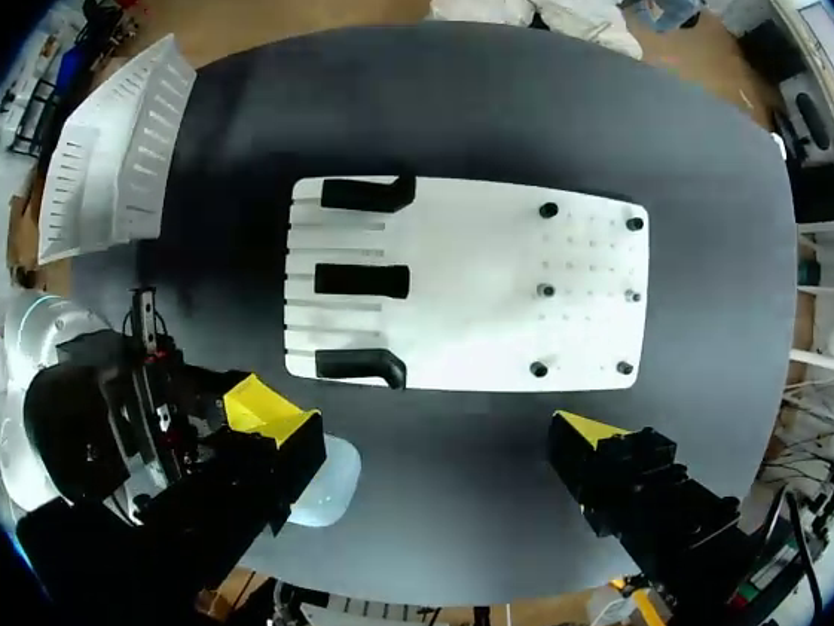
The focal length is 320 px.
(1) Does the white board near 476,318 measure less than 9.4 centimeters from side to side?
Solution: No.
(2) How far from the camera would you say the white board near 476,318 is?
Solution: 230 millimeters.
